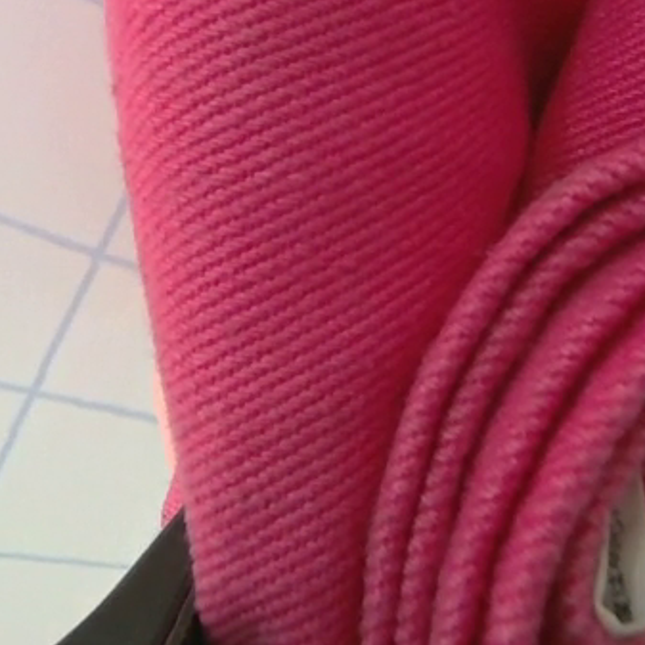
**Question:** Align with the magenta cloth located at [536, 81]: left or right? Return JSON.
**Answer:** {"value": "right"}

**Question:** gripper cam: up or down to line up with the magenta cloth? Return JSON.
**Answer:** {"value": "up"}

